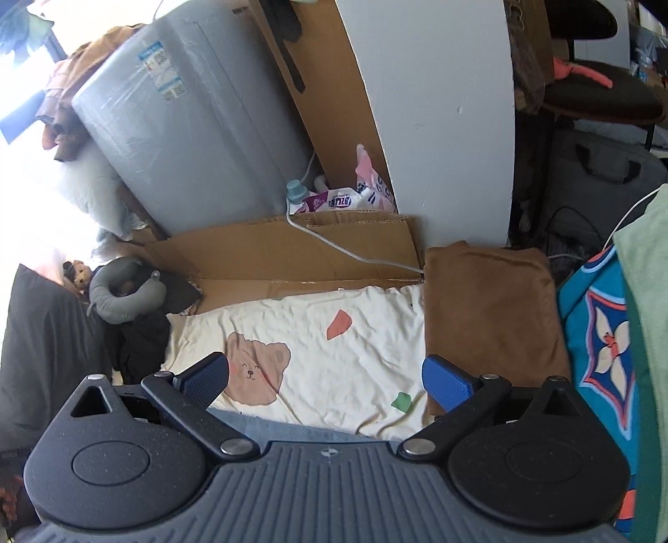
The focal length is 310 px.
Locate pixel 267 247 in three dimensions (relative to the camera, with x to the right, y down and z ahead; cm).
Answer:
(-18.0, -9.5, 83.6)

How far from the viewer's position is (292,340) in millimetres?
794

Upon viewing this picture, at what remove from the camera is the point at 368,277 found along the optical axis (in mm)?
801

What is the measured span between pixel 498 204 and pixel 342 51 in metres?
0.52

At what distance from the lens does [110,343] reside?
34.01 inches

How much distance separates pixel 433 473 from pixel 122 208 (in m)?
1.10

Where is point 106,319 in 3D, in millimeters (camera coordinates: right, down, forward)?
(-764, 123, 837)

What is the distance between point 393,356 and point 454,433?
63.9cm

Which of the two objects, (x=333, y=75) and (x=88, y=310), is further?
(x=88, y=310)

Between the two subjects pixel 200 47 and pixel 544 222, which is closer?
pixel 200 47

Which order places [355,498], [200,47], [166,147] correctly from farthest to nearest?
[166,147] > [200,47] > [355,498]

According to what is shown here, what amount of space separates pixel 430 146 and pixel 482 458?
551 millimetres

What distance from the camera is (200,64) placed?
0.52 m

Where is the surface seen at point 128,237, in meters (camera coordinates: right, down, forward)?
(-0.703, -0.154, 0.894)

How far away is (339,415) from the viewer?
636mm

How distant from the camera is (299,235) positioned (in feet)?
2.47

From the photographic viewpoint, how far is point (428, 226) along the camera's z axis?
25.47 inches

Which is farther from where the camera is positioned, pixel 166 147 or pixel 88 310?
pixel 88 310

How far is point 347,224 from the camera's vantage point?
0.67 m

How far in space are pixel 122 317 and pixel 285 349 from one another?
0.57 metres

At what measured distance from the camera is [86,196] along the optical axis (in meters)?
0.74

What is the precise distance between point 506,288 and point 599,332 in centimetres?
22.1

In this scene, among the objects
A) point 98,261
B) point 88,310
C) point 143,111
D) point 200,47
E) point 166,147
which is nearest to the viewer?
point 200,47
